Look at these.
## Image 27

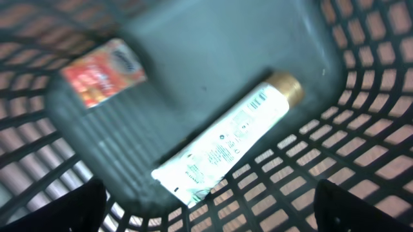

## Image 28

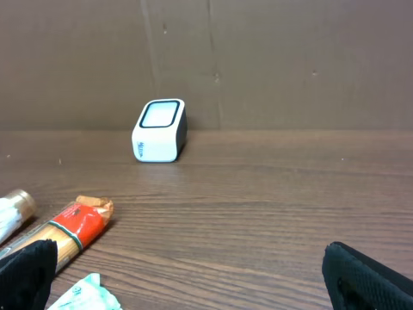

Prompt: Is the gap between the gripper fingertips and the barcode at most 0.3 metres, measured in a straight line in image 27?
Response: Yes

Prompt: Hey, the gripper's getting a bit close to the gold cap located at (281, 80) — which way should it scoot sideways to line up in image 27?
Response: Right

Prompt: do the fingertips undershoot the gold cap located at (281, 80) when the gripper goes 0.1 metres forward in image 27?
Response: Yes

